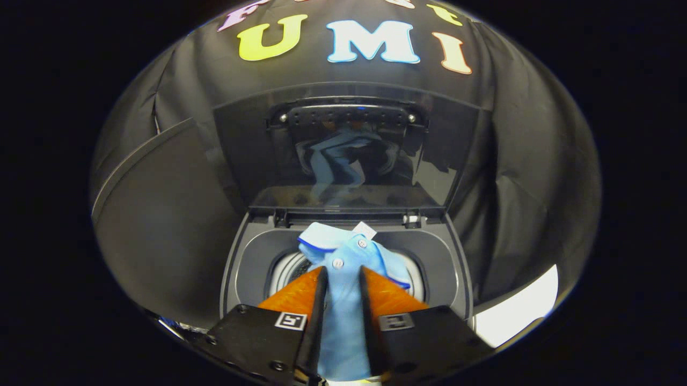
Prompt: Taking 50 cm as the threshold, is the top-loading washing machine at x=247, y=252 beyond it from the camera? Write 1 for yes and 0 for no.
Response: 0

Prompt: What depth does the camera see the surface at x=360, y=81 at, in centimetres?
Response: about 51.1 cm

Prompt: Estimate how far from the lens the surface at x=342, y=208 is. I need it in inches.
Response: about 11.3 in

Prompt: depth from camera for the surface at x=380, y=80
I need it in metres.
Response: about 0.503 m

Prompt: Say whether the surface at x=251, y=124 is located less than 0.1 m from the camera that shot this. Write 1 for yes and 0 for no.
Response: 0

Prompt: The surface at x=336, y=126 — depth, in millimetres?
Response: about 186 mm

